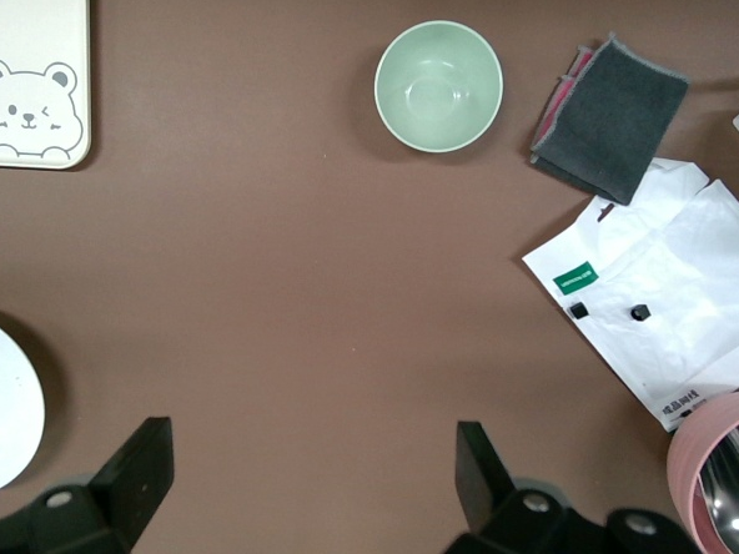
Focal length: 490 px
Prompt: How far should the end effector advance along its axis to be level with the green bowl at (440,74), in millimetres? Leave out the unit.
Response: 351

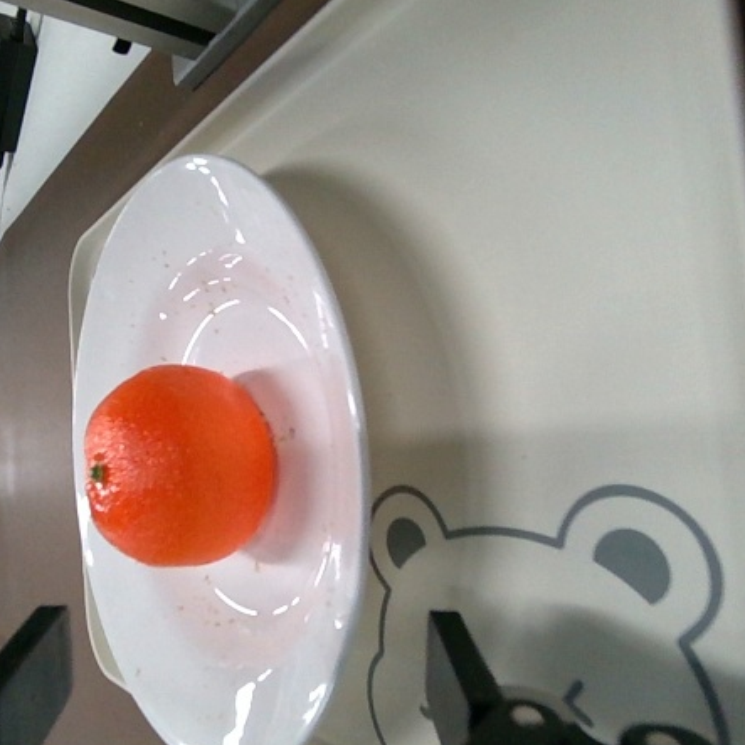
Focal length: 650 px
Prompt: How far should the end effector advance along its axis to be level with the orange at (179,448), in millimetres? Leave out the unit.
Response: 53

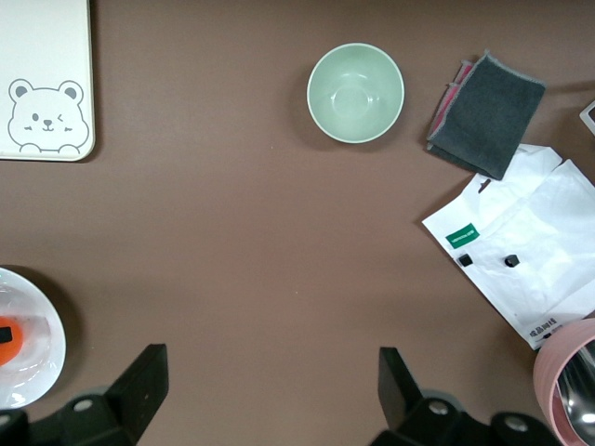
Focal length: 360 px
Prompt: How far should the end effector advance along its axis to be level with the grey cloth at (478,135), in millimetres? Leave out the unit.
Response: 337

